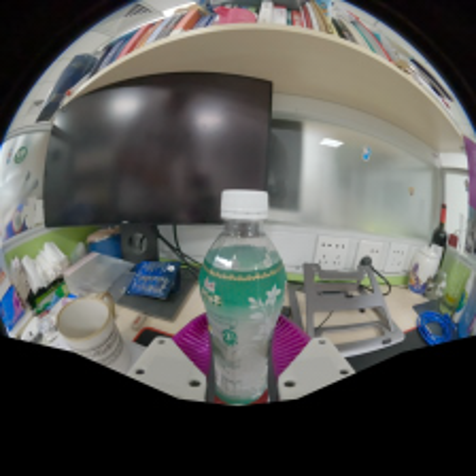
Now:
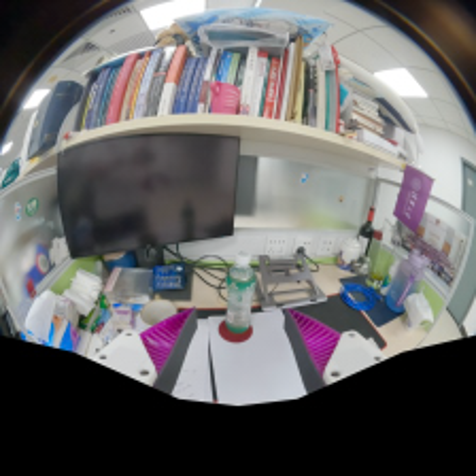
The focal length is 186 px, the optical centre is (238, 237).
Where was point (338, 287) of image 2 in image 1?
[415, 319]
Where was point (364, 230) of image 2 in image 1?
[437, 236]
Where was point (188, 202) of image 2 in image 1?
[190, 159]
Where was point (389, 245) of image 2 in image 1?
[464, 254]
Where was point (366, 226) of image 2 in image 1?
[439, 230]
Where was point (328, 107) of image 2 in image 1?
[368, 45]
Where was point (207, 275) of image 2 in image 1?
hidden
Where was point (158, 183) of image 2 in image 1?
[150, 130]
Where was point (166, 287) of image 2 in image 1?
[143, 292]
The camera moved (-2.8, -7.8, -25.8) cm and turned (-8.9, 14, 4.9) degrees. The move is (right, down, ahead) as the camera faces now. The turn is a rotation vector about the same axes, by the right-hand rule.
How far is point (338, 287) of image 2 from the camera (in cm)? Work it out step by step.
Match in image 1: (415, 319)
Lens distortion: too large to triangulate
Depth by eye ~ 60.4 cm
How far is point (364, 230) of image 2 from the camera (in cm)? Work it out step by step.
Match in image 1: (437, 236)
Lens distortion: too large to triangulate
Depth by eye ~ 68.1 cm
